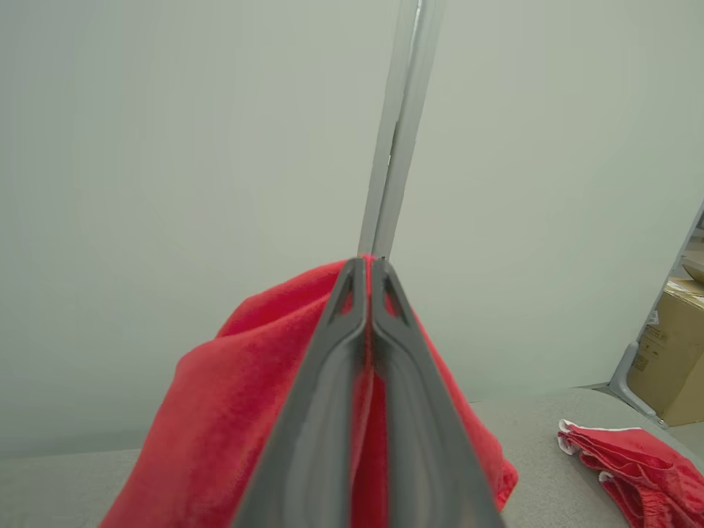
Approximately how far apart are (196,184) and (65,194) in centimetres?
12.0

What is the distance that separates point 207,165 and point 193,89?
0.07 metres

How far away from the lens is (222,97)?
35.7 centimetres

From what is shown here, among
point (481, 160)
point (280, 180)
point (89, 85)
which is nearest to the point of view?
point (89, 85)

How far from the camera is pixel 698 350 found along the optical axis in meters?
0.84

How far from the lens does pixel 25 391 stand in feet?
1.36

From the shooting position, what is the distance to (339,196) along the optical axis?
0.44 m

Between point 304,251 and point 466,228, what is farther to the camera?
point 466,228

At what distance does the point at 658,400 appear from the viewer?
2.998ft

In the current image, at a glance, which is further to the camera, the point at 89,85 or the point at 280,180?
the point at 280,180

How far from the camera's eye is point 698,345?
843 millimetres

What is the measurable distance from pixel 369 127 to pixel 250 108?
0.14m

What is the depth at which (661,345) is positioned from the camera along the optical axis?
0.92m

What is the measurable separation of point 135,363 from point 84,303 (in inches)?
4.01

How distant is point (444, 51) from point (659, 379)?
1021mm

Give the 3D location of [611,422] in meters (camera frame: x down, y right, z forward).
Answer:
(0.225, 0.367, 0.496)

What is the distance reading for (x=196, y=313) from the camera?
0.45 meters

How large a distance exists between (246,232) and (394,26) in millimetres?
291

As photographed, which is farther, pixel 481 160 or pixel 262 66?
pixel 481 160

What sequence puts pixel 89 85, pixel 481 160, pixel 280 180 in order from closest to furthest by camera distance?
1. pixel 89 85
2. pixel 280 180
3. pixel 481 160

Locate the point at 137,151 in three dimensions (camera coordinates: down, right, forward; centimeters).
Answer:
(-10.9, -20.8, 34.4)

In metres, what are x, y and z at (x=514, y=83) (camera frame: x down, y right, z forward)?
(-0.252, 0.227, 0.489)

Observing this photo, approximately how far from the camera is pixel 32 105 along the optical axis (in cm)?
30.0
